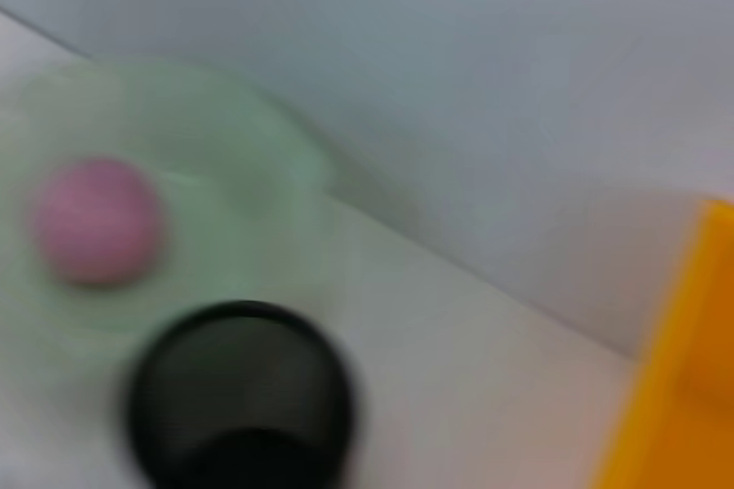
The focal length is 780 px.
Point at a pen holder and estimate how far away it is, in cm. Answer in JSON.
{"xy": [241, 404], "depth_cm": 31.9}
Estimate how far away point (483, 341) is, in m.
0.412
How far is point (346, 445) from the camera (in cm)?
26.2
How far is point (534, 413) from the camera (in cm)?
38.5
